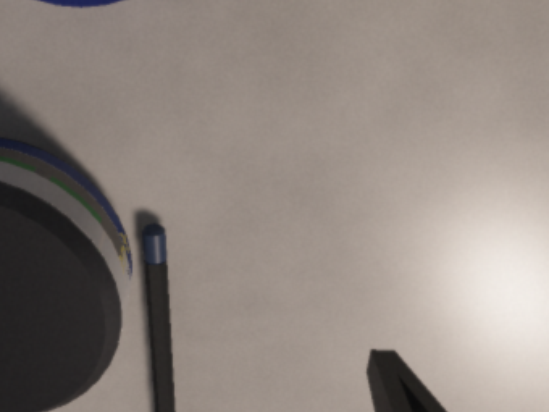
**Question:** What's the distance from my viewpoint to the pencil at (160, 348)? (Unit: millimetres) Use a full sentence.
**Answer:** The pencil at (160, 348) has a depth from the camera of 237 millimetres.

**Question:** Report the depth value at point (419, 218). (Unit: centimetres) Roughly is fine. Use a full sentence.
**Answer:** Point (419, 218) appears at a camera distance of 23 centimetres.

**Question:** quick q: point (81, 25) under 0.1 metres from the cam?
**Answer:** no

